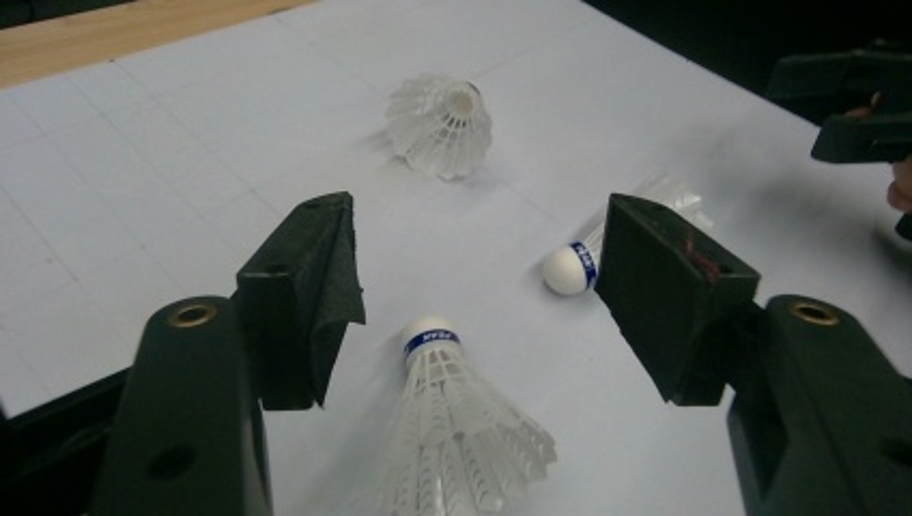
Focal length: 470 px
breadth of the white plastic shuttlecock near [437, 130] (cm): 6
